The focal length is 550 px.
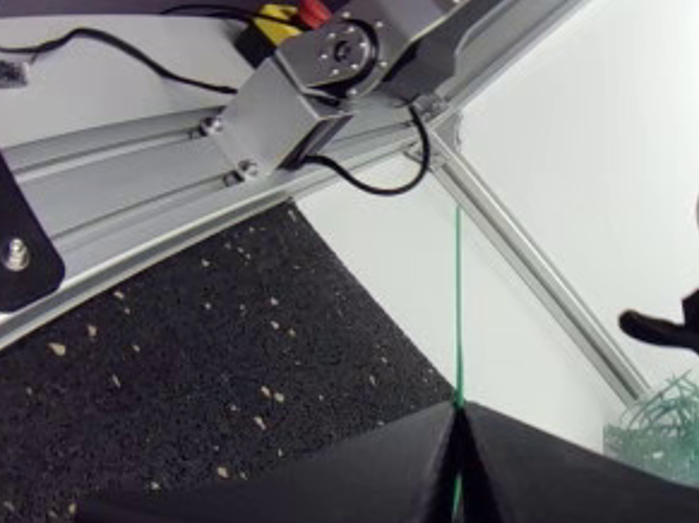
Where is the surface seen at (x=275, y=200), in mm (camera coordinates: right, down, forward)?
(-55, -44, 393)

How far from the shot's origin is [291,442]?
27.3cm

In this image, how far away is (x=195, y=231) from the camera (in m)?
0.32

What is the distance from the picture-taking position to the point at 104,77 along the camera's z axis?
14.24 inches

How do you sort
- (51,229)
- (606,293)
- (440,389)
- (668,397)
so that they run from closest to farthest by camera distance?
(51,229) < (440,389) < (668,397) < (606,293)

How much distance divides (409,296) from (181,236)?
230 mm

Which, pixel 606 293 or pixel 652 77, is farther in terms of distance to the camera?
pixel 606 293

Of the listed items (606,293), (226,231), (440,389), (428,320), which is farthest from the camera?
(606,293)

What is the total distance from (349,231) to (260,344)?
191 millimetres

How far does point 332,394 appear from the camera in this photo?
317mm

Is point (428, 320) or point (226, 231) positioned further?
point (428, 320)

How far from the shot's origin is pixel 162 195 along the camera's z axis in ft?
0.93

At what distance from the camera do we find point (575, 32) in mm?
627

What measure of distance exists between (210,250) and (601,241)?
0.57 meters

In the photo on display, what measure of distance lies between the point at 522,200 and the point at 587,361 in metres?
0.25

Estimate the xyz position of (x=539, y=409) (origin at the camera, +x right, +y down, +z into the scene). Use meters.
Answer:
(0.187, 0.150, 0.512)

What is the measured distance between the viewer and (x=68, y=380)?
0.21 metres

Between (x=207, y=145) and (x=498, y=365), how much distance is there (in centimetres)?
34.1

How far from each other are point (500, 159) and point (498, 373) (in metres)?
0.34

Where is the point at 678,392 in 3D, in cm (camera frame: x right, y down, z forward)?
(35.7, 14.7, 51.1)

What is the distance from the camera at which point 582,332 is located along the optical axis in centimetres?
71.1

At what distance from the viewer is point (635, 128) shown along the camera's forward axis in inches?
24.94

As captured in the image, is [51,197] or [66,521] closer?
[66,521]
